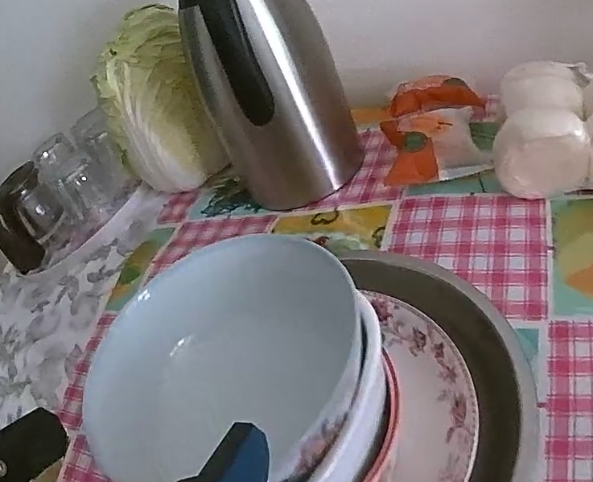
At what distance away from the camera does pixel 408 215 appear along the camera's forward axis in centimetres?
39.8

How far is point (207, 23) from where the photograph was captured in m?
0.32

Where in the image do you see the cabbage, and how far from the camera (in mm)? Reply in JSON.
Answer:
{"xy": [150, 100], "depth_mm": 465}

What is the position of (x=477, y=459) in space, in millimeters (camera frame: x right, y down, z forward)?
(77, 97, 192)

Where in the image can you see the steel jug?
(262,67)

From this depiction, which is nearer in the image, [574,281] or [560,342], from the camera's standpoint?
[560,342]

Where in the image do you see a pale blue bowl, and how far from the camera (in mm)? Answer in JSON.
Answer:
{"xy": [222, 357], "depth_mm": 197}

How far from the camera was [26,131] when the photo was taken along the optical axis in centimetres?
82.3

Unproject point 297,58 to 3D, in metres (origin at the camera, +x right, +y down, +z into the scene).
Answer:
(-0.006, -0.151, 0.393)

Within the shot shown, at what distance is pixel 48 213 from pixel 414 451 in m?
0.60

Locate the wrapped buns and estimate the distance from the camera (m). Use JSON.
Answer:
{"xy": [576, 134], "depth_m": 0.305}

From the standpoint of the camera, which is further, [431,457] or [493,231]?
[493,231]

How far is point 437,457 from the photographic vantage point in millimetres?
215

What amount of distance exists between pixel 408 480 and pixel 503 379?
6.9 cm

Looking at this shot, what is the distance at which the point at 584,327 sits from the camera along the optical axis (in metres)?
0.27

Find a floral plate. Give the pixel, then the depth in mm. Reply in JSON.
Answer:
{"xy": [431, 389], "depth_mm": 242}

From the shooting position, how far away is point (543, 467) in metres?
0.22

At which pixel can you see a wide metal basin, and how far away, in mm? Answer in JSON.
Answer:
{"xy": [496, 357], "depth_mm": 220}

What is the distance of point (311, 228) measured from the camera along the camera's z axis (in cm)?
43.7

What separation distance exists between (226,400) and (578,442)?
0.19 metres

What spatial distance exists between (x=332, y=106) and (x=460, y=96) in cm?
12.6

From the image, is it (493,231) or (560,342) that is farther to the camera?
(493,231)

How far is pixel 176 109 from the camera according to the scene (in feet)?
1.58
